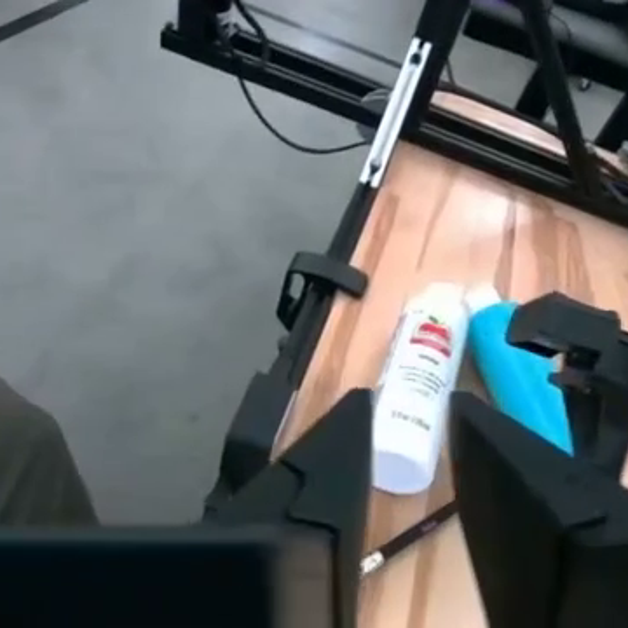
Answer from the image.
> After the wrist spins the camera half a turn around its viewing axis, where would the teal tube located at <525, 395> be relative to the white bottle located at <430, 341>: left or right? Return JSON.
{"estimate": "left"}
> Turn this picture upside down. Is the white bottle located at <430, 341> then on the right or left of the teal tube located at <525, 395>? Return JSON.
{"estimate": "right"}
